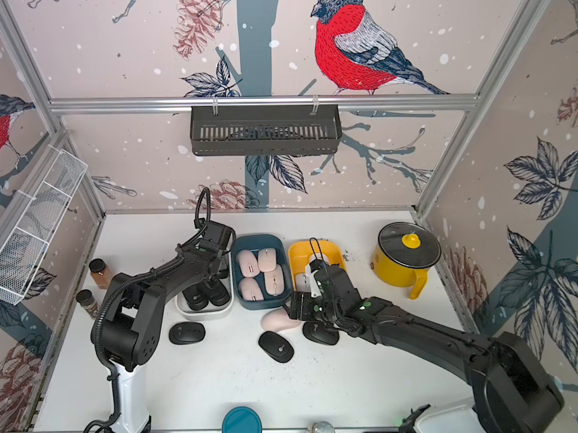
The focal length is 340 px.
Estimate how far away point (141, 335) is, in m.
0.522
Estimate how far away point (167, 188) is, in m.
1.200
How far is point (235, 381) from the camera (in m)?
0.848
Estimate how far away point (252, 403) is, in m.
0.819
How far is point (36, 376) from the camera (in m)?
0.910
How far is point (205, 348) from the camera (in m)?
0.910
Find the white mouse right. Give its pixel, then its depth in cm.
(302, 280), 101.4 cm
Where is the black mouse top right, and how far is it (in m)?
(316, 330), 0.904 m
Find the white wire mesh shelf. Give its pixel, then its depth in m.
(9, 277), 0.733 m
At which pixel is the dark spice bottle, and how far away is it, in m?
(83, 297), 0.893 m
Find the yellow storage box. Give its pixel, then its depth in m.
(333, 253), 1.042 m
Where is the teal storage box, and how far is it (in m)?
(261, 266), 1.042 m
